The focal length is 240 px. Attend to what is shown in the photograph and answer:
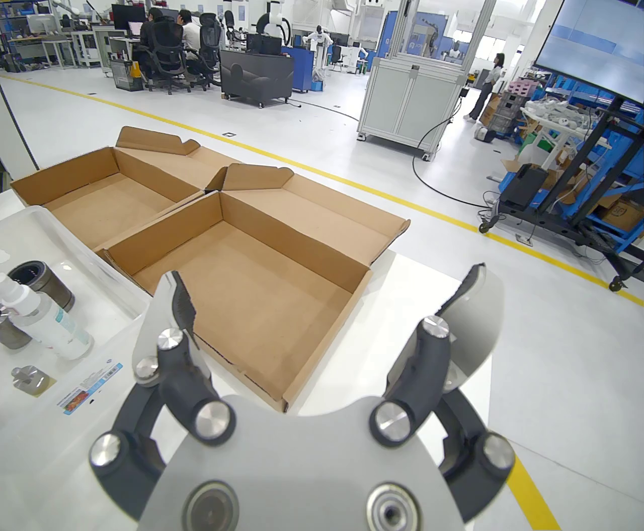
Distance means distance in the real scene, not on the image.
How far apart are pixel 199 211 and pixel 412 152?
302.3cm

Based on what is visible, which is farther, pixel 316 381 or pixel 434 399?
pixel 316 381

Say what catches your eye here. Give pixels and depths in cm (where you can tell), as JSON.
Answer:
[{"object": "bearing", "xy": [43, 284]}, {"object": "bottle", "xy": [51, 323], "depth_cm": 23.6}]

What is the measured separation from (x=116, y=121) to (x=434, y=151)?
11.434ft

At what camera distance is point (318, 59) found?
510.9 centimetres

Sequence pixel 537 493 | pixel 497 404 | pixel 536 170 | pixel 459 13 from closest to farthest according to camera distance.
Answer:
pixel 537 493
pixel 497 404
pixel 536 170
pixel 459 13

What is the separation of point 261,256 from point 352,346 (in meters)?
0.222

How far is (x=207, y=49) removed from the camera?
366.1 centimetres

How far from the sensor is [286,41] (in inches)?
141.88

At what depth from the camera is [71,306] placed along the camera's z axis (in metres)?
0.330

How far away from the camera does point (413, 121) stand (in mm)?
2619

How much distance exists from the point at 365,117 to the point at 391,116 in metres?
0.308

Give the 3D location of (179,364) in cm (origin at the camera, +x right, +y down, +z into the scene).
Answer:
(-4.3, 3.5, 7.5)

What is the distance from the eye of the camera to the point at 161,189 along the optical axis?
52.4 cm

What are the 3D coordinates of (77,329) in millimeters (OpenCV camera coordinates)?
(-288, 89, 275)

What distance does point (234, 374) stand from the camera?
27.6 centimetres

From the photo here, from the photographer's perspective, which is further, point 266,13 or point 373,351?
point 266,13

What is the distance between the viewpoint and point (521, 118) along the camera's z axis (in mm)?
3588
